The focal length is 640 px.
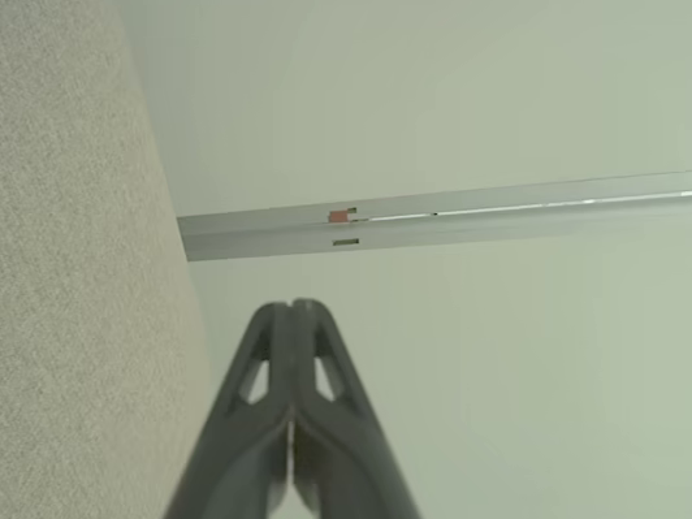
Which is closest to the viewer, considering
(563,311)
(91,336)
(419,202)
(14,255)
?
(14,255)

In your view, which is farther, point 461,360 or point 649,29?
point 461,360

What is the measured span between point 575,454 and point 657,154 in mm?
486

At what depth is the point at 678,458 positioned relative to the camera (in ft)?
3.323

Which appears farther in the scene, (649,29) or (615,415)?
(615,415)

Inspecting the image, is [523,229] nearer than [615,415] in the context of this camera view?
Yes

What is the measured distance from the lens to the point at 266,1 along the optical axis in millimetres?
698

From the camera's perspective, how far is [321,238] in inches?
33.16

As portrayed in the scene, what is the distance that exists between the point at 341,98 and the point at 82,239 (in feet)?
1.636

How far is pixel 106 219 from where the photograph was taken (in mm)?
336

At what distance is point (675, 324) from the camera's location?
0.898m

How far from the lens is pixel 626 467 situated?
102.7cm

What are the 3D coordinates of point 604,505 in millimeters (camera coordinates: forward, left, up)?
(1074, -421, -405)

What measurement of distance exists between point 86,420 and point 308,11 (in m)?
0.548

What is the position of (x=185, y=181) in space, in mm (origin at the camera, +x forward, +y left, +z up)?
(799, 206, 101)

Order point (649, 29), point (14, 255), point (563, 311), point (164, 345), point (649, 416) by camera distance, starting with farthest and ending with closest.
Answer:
point (649, 416)
point (563, 311)
point (649, 29)
point (164, 345)
point (14, 255)

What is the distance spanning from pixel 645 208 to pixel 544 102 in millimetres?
188

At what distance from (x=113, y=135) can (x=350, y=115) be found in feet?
1.445

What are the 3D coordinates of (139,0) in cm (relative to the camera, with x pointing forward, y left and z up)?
(69.2, 22.9, 28.9)

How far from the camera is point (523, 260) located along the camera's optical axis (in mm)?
860

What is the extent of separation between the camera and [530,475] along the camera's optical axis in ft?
3.436

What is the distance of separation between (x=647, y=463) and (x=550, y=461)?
0.466 feet

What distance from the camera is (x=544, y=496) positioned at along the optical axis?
1.070 metres
